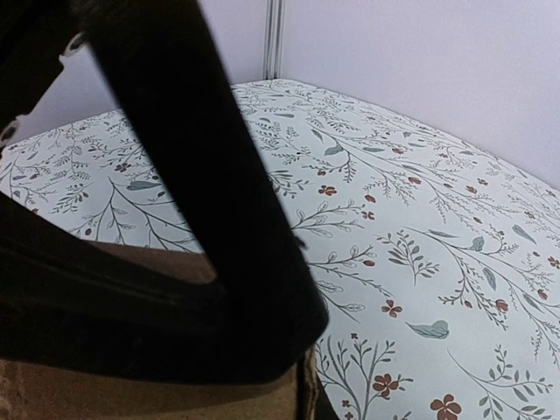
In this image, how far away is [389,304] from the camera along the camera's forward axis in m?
0.165

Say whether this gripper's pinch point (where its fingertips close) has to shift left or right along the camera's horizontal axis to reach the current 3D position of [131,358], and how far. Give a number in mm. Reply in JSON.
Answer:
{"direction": "left", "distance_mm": 22}

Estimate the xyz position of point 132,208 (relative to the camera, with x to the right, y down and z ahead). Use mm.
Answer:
(-122, 0, 224)

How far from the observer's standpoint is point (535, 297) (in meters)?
0.165

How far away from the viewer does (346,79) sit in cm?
56.7

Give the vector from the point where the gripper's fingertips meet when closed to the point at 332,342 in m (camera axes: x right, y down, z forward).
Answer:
(0.025, 0.017, 0.050)

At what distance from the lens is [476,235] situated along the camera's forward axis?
22.3cm

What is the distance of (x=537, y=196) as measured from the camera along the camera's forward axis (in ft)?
0.979

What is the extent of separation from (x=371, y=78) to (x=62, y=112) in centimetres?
57.2

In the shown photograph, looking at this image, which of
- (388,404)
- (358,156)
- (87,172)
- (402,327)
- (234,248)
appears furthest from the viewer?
(358,156)

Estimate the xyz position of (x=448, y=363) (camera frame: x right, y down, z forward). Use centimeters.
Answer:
(9.1, 8.5, 13.0)

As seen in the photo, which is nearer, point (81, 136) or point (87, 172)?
point (87, 172)

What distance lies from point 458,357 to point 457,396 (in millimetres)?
25

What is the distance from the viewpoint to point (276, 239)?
39mm

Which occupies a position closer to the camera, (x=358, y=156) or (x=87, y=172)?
(x=87, y=172)

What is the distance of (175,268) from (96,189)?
0.766 feet

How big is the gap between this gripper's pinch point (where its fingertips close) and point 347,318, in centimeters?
7.3

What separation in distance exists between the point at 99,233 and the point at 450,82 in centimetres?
52.9

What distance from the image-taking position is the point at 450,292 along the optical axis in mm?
172

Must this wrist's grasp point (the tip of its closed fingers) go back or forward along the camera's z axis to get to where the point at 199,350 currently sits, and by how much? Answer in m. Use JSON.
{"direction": "back", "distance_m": 0.055}

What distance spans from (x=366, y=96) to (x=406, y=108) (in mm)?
90

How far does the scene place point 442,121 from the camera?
1.490 ft

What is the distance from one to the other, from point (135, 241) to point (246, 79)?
58.1cm

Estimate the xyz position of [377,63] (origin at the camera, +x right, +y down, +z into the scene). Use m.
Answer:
(0.184, -0.276, 0.504)

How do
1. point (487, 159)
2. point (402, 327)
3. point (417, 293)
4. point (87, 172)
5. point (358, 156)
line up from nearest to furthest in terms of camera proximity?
point (402, 327) → point (417, 293) → point (87, 172) → point (358, 156) → point (487, 159)

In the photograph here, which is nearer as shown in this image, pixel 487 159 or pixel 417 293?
pixel 417 293

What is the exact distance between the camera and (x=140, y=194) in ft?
0.791
